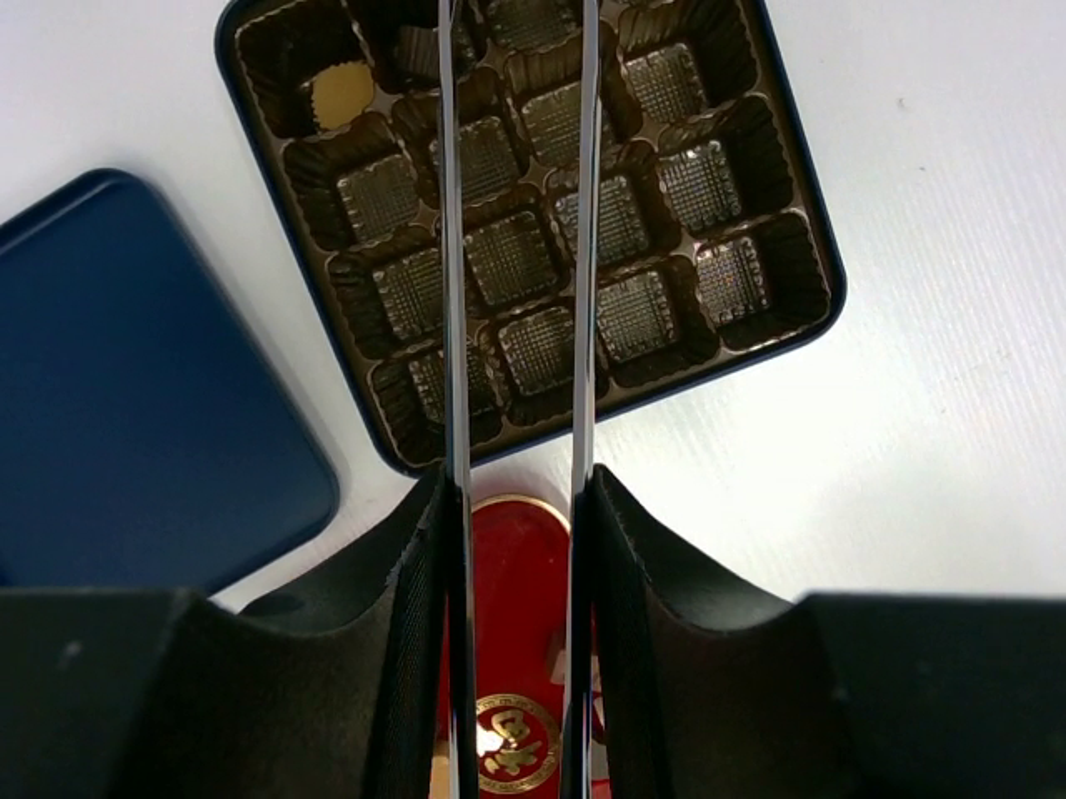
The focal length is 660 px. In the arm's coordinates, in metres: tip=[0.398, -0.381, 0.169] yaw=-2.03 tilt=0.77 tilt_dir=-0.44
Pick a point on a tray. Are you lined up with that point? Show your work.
Tray: at (720, 262)
Going straight down, the gripper lands at: (526, 425)
Error right in the image ≈ 0.083 m
Error up in the image ≈ 0.065 m
Image right, in the arm's axes = (cos(yaw), sin(yaw)) = (cos(-2.03), sin(-2.03)) = (-0.443, -0.896)
Image up, in the arm's axes = (-sin(yaw), cos(yaw)) = (0.896, -0.443)
Move = error right · image right + error up · image up = 0.083 · (-0.443, -0.896) + 0.065 · (0.896, -0.443) = (0.021, -0.103) m
New position = tip + move = (0.398, -0.381) + (0.021, -0.103) = (0.419, -0.484) m
Length of the move = √(0.021² + (-0.103)²) = 0.105 m
Lined up (within 0.02 m)? 0.105 ≥ 0.02, so no
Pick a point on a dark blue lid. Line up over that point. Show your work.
Dark blue lid: at (160, 465)
Going straight down, the gripper lands at: (526, 425)
Error right in the image ≈ -0.173 m
Error up in the image ≈ -0.029 m
Image right, in the arm's axes = (cos(yaw), sin(yaw)) = (cos(-2.03), sin(-2.03)) = (-0.443, -0.896)
Image up, in the arm's axes = (-sin(yaw), cos(yaw)) = (0.896, -0.443)
Move = error right · image right + error up · image up = -0.173 · (-0.443, -0.896) + (-0.029) · (0.896, -0.443) = (0.051, 0.168) m
New position = tip + move = (0.398, -0.381) + (0.051, 0.168) = (0.449, -0.213) m
Length of the move = √(0.051² + 0.168²) = 0.176 m
Lined up before moving (within 0.02 m)? 0.176 ≥ 0.02, so no
